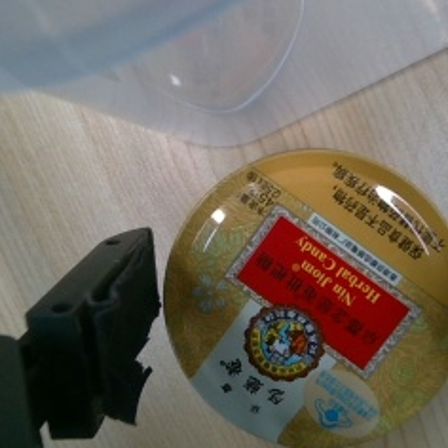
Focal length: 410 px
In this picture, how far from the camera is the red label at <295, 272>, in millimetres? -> 92 mm
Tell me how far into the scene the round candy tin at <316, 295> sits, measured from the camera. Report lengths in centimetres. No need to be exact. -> 9 cm
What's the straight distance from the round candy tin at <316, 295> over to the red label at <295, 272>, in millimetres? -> 7 mm
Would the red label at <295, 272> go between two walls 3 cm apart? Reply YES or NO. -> YES
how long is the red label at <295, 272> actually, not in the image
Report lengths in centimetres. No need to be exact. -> 3 cm
